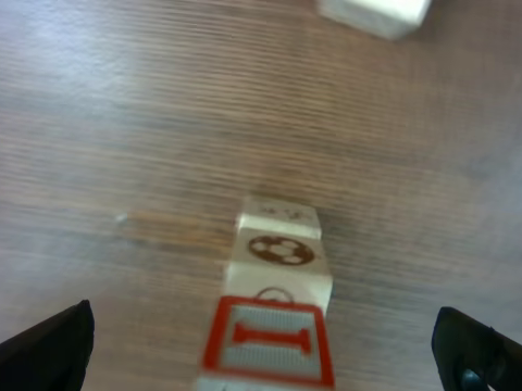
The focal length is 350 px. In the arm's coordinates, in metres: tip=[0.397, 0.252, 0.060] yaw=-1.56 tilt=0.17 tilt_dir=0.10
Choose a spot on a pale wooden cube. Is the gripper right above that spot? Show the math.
Pale wooden cube: at (388, 17)
Going straight down, the gripper lands at: (262, 323)
Gap right in the image: about 0.039 m
Gap up in the image: about 0.084 m
Image right, in the arm's axes = (cos(yaw), sin(yaw)) = (cos(-1.56), sin(-1.56)) = (0.011, -1.000)
Image up, in the arm's axes = (-sin(yaw), cos(yaw)) = (1.000, 0.011)
Move = gap right * image right + gap up * image up = 0.039 * (0.011, -1.000) + 0.084 * (1.000, 0.011) = (0.084, -0.038) m
Goal = tip + move = (0.397, 0.252) + (0.084, -0.038) = (0.481, 0.214) m
Distance to move = sqrt(0.084^2 + (-0.038)^2) = 0.092 m
Lined up (within 0.02 m)? 0.092 >= 0.02, so no
